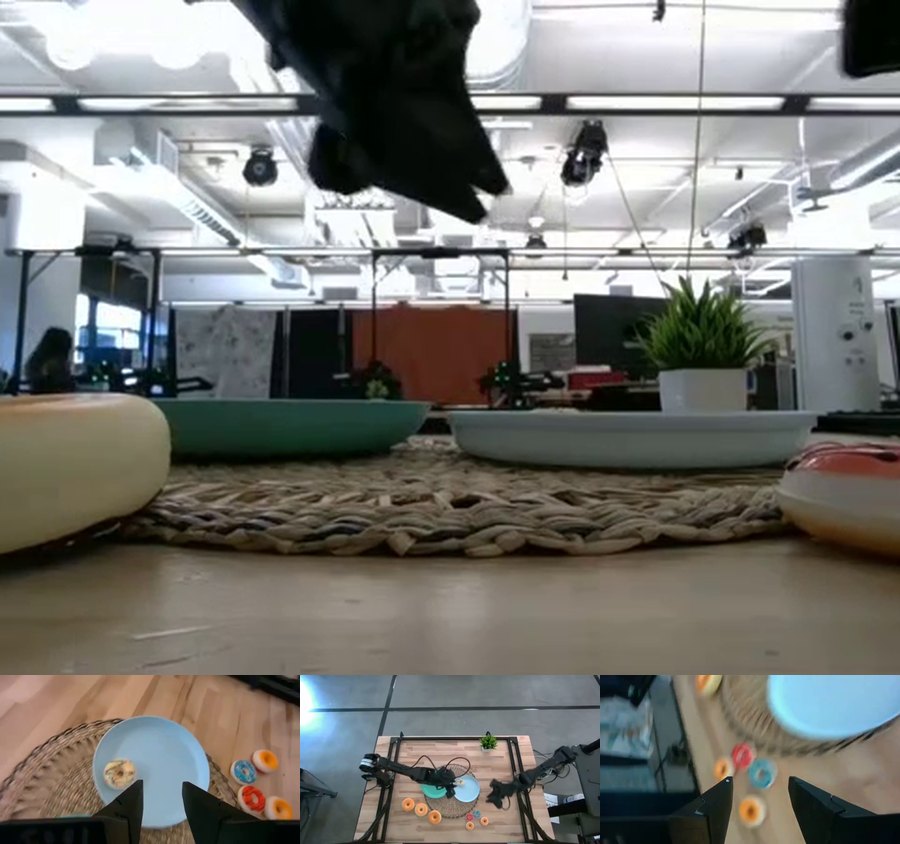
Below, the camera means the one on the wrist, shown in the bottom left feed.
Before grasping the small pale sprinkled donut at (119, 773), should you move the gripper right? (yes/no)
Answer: No.
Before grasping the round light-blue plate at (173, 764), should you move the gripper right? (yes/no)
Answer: Yes.
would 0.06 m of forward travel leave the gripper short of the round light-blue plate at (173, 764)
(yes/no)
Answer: Yes.
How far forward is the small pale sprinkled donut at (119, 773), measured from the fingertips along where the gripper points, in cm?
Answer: 11.1 cm.
